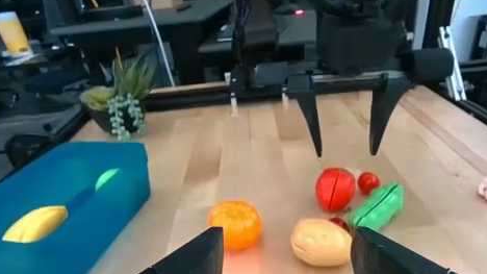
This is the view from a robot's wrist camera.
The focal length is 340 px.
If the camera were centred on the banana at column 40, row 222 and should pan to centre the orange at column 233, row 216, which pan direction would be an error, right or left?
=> left
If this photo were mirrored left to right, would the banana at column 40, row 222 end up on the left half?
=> no
